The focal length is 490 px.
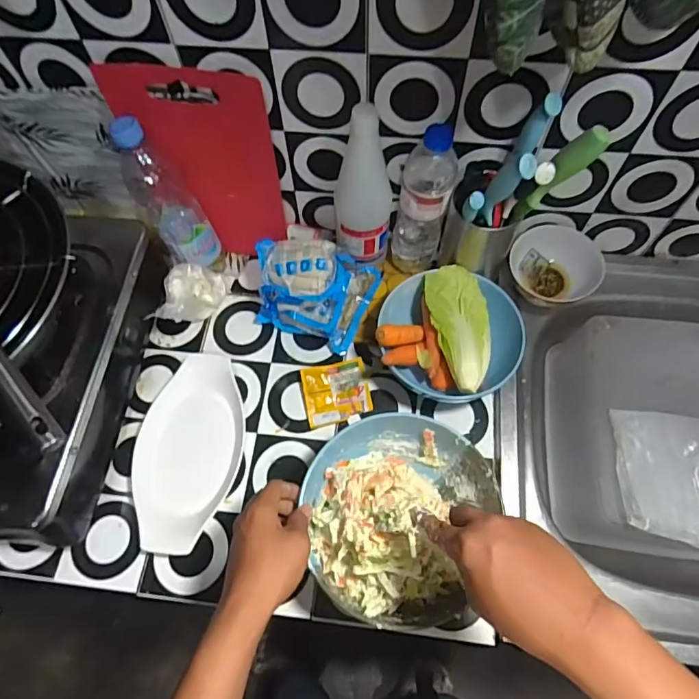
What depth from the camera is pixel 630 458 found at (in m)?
0.537

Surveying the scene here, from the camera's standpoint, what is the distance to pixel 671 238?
673 millimetres

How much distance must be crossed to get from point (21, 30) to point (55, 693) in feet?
4.704

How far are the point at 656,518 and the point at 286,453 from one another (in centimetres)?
41.6

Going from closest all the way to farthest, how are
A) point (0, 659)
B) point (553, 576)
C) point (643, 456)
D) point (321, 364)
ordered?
1. point (553, 576)
2. point (643, 456)
3. point (321, 364)
4. point (0, 659)

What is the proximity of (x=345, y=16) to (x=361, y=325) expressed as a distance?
35.4cm

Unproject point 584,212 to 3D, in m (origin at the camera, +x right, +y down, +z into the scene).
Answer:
(0.317, -0.185, 0.655)

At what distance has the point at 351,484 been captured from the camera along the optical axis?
522 mm

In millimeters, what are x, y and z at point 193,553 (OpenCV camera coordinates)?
(-182, 237, 565)

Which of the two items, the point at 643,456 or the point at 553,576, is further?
the point at 643,456

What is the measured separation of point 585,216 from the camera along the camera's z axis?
657 mm

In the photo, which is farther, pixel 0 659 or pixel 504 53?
pixel 0 659

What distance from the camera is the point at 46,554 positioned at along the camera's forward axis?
0.573 meters

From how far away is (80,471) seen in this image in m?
0.566

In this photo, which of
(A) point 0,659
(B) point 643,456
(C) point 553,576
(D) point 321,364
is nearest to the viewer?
(C) point 553,576

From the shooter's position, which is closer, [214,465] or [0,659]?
[214,465]

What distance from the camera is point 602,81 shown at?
0.486m

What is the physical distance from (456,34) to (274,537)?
1.612ft

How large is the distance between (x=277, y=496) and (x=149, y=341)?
13.37 inches

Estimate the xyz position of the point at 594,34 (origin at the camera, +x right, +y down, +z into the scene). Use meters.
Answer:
(0.161, -0.206, 0.318)

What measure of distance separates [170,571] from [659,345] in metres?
0.658

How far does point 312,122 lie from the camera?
56.7cm

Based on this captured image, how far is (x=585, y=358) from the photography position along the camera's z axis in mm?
617
